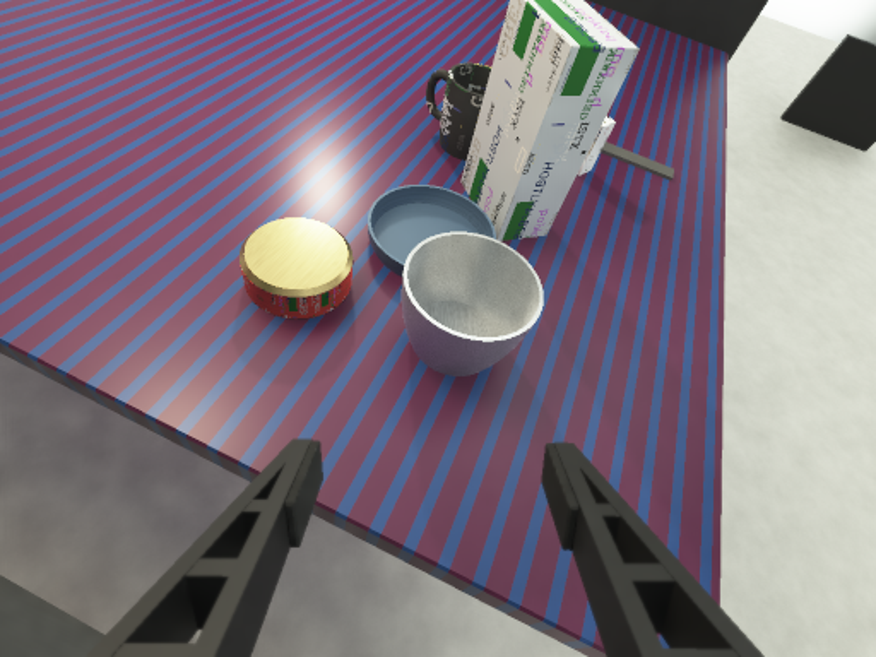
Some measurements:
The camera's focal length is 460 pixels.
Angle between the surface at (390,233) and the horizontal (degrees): 0 deg
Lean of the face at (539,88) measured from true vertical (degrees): 0 deg
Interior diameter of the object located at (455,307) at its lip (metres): 0.096 meters
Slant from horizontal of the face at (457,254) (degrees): 83 deg
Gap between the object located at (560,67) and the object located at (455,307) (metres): 0.081 meters
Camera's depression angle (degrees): 52 deg
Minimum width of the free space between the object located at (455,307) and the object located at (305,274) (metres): 0.047 meters
